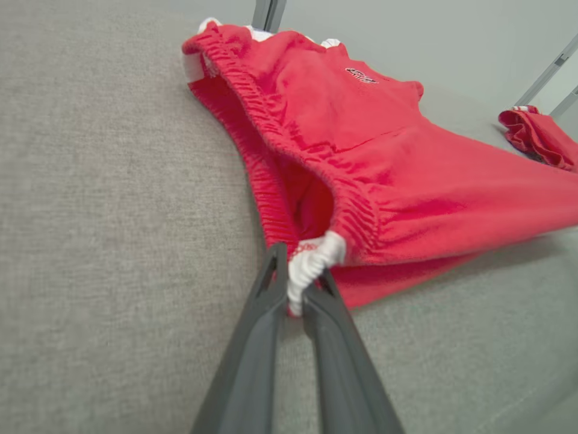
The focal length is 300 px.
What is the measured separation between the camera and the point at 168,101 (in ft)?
0.638

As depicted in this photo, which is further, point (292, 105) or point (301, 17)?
point (301, 17)

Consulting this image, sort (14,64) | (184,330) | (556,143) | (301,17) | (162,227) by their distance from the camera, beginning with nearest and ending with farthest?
(184,330)
(162,227)
(14,64)
(556,143)
(301,17)

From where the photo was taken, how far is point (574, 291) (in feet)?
0.761

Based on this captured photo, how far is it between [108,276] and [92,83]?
0.432 feet

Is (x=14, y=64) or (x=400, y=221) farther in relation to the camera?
(x=14, y=64)

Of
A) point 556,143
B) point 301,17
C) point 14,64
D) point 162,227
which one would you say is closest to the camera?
point 162,227

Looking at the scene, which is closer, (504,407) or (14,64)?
(504,407)

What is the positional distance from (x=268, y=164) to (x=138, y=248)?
0.265 ft

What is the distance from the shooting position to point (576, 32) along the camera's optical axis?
906 millimetres

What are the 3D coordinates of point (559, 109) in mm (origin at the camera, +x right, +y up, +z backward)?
(941, 377, -969)

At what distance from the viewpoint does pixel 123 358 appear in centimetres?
10.4

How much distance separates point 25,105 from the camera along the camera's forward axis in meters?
0.155

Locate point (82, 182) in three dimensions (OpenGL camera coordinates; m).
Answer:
(-0.094, 0.016, -0.138)

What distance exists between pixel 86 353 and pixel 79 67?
177 millimetres

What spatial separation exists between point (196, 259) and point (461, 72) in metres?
1.093

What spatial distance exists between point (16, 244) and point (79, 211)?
0.99 inches

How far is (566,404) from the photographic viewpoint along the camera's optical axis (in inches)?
6.15

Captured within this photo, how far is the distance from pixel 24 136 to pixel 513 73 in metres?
1.311

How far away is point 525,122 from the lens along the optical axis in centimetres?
39.7

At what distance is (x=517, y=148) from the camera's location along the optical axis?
40.1 centimetres

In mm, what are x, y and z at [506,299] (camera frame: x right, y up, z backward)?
(151, -57, -194)

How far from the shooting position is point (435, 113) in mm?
361
